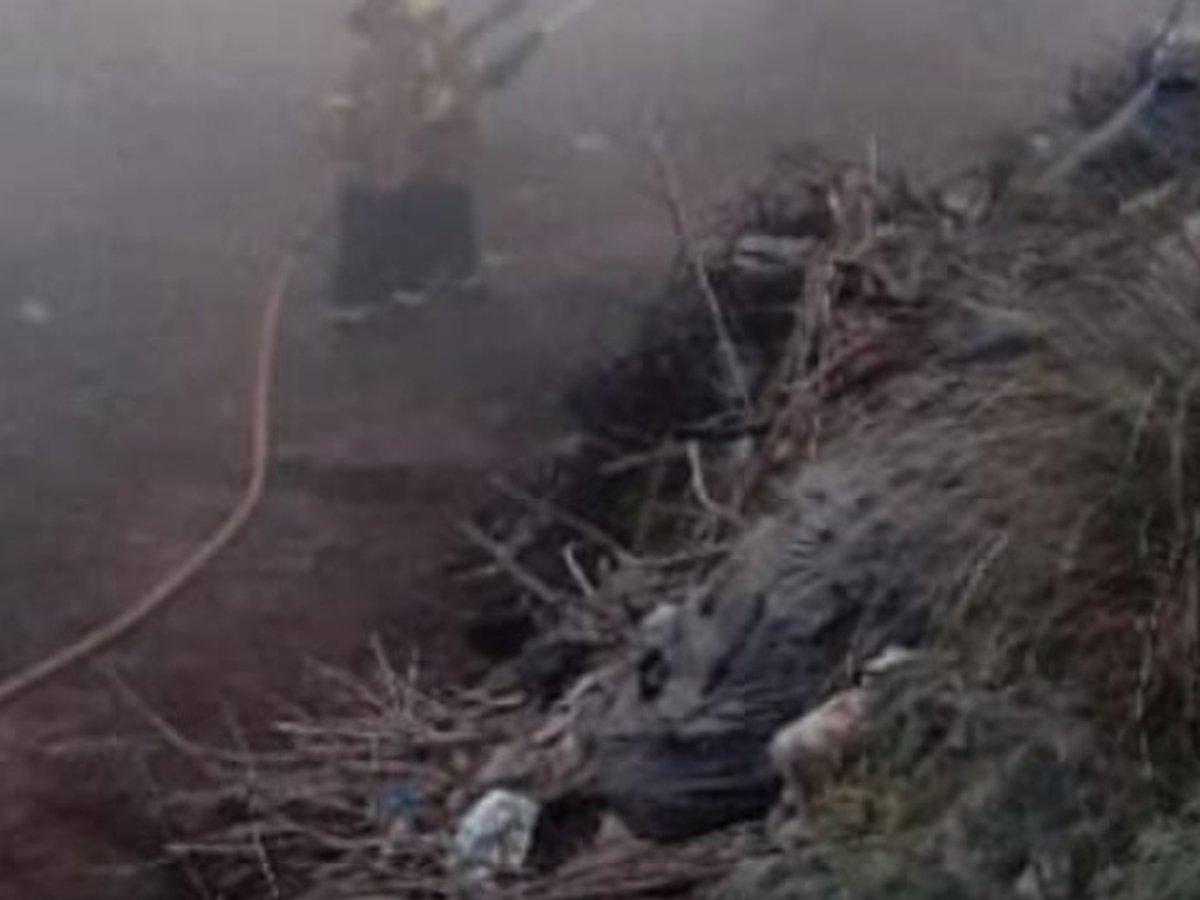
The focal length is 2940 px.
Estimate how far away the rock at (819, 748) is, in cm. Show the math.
Endpoints: (772, 774), (870, 707)
Physical size ~ 22.4 cm
Apparent size = sqrt((870 - 772)**2 + (774 - 707)**2) = 119 px
Depth = focal length * physical size / apparent size = 2940 * 22.4 / 119 = 553.4 cm
